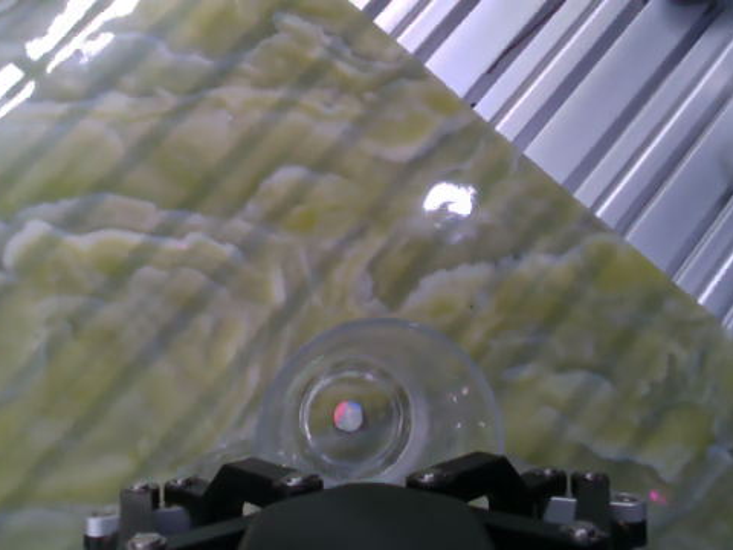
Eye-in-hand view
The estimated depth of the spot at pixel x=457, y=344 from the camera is 39.0 centimetres.
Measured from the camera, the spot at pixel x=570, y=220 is 40.8 centimetres away.
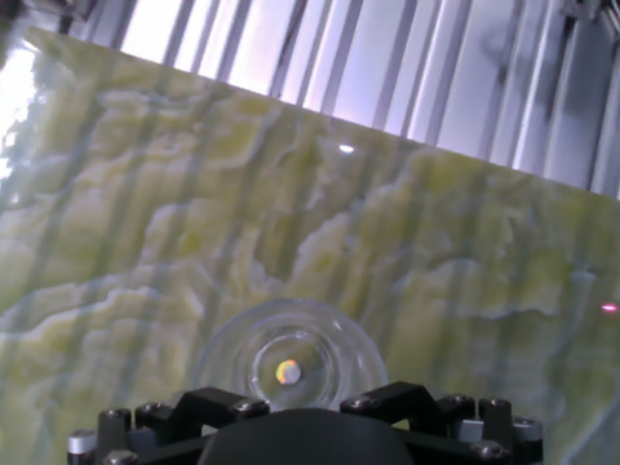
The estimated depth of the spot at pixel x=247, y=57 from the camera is 42.9 centimetres.
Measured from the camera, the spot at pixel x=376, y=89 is 43.0 centimetres away.
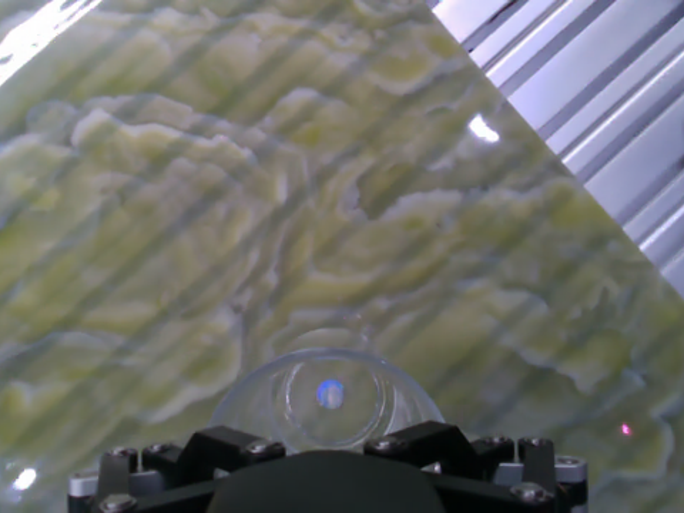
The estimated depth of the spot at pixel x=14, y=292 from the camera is 43.0 centimetres.
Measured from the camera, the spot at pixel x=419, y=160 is 44.1 centimetres away.
